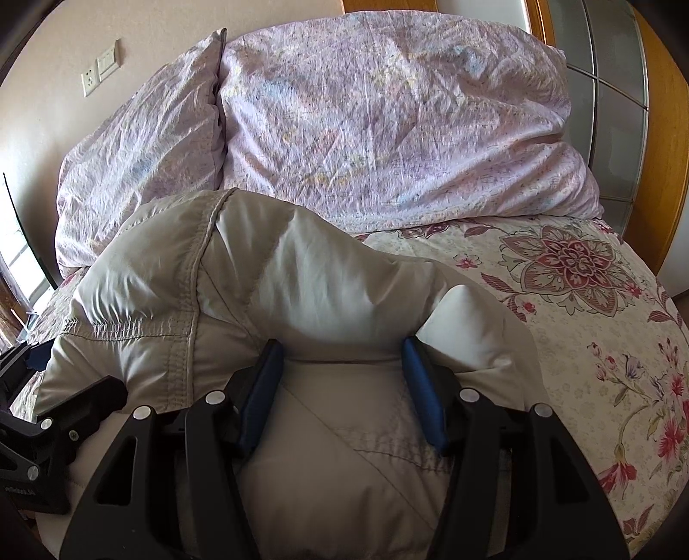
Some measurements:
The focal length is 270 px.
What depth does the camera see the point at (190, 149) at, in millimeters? Approx. 304 millimeters.
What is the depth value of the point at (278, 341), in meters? Approx. 0.115 meters.
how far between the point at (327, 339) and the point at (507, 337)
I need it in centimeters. Approx. 7.9 centimeters.
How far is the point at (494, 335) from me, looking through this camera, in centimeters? Approx. 9.2 centimeters.
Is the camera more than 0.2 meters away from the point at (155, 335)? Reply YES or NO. NO.
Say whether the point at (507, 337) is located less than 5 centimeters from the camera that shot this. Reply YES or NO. NO.
